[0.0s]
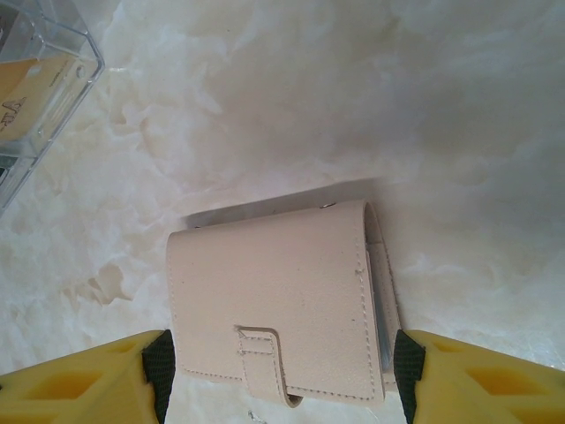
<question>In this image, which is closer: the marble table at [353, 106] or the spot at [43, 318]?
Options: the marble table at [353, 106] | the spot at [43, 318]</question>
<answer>the marble table at [353, 106]</answer>
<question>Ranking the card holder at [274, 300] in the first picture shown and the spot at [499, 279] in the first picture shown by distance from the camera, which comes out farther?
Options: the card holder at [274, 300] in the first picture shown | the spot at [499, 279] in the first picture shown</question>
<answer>the card holder at [274, 300] in the first picture shown</answer>
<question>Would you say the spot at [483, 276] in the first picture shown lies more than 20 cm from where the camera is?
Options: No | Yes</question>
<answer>No</answer>
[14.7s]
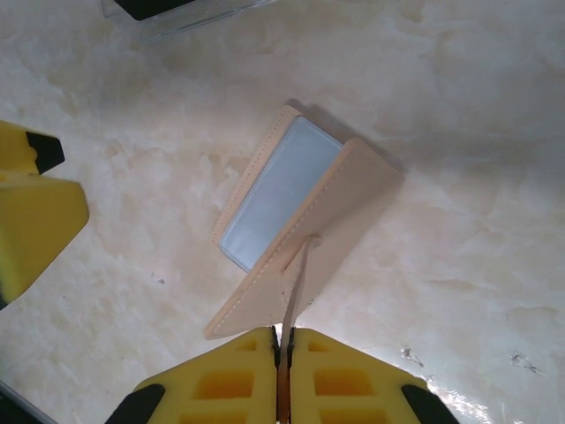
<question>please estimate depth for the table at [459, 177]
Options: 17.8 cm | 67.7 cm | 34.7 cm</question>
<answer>17.8 cm</answer>
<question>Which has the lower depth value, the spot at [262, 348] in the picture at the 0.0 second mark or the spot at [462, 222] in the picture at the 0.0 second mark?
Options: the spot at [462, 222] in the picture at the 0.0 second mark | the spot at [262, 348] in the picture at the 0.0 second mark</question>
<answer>the spot at [462, 222] in the picture at the 0.0 second mark</answer>
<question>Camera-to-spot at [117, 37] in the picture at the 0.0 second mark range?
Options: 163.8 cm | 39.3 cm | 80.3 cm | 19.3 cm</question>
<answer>19.3 cm</answer>
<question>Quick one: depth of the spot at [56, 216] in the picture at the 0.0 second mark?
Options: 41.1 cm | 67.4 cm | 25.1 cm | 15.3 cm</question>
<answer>25.1 cm</answer>
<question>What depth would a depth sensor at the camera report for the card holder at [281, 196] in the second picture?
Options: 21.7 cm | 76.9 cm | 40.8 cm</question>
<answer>21.7 cm</answer>
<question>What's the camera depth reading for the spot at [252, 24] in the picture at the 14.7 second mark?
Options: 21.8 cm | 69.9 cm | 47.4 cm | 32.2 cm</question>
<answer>21.8 cm</answer>
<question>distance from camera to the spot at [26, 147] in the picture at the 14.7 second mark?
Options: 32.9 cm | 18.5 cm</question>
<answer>18.5 cm</answer>
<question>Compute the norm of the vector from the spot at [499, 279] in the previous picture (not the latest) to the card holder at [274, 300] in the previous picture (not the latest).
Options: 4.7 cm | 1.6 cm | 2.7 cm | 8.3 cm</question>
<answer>8.3 cm</answer>
